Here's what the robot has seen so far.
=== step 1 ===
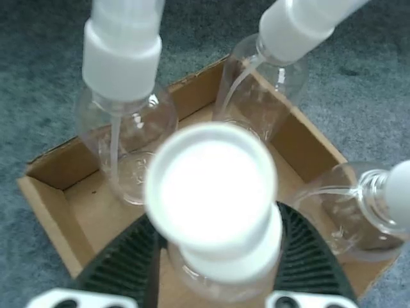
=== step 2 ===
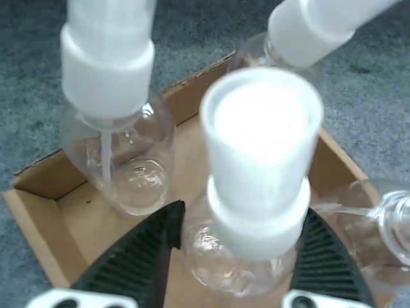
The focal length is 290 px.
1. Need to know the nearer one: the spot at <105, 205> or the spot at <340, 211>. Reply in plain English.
Looks like the spot at <340, 211>.
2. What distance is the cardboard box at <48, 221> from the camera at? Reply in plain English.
The cardboard box at <48, 221> sits about 14.7 cm away.
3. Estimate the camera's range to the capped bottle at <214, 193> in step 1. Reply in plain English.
The camera is 7.3 cm from the capped bottle at <214, 193> in step 1.
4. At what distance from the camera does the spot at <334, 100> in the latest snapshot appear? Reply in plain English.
Maybe 22.9 cm.
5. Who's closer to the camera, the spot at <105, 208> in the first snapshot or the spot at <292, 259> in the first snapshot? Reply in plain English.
It looks like the spot at <292, 259> in the first snapshot is nearer.
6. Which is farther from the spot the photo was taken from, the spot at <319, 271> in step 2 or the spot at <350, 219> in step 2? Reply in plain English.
It's the spot at <350, 219> in step 2.
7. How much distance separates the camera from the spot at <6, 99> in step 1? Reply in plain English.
Its depth is about 20.5 cm.
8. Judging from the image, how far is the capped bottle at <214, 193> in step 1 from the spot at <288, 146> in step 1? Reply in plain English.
roughly 14.3 cm
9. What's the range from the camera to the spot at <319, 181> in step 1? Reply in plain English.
About 13.5 cm from the camera.
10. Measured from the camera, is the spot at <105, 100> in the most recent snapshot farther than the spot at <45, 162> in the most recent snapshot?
no
